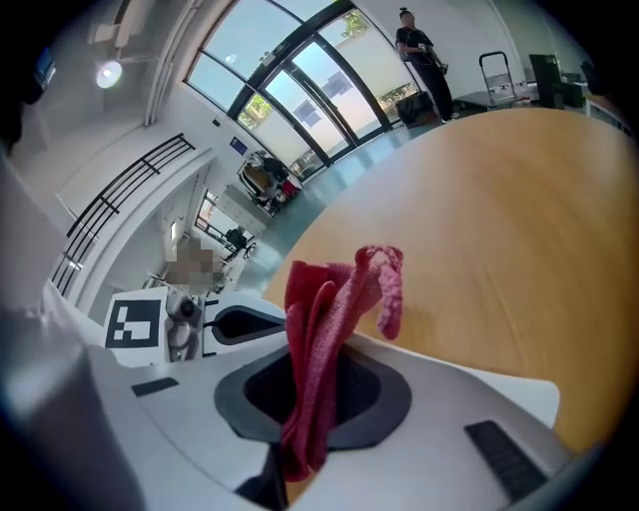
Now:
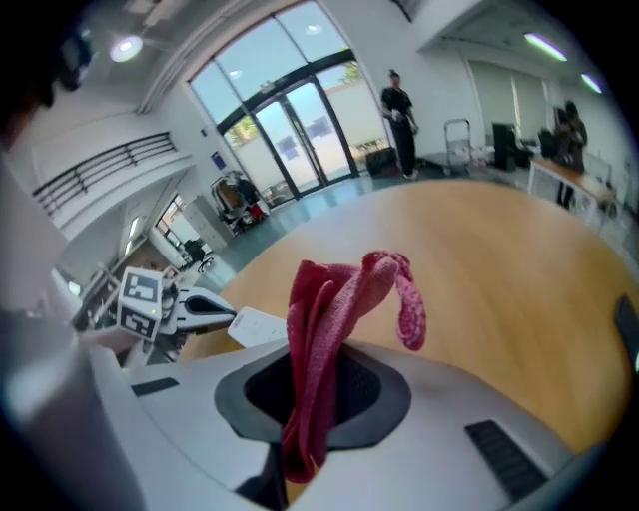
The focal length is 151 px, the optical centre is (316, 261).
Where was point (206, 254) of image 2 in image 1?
[248, 240]
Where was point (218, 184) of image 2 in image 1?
[244, 169]
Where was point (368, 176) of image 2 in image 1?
[403, 126]
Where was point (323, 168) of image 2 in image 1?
[351, 126]
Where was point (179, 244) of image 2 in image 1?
[220, 236]
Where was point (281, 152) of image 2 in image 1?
[301, 120]
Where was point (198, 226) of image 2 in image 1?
[234, 215]
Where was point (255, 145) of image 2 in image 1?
[271, 120]
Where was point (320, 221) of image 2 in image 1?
[395, 165]
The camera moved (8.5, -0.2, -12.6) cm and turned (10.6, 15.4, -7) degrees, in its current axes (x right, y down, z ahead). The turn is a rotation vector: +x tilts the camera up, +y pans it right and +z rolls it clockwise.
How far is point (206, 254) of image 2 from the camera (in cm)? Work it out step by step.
Same point in image 1: (248, 240)
Lens distortion: too large to triangulate
Depth by eye ≈ 370.7 cm
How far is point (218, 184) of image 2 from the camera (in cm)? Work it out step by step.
Same point in image 1: (244, 169)
Lens distortion: too large to triangulate
Depth by eye ≈ 293.6 cm
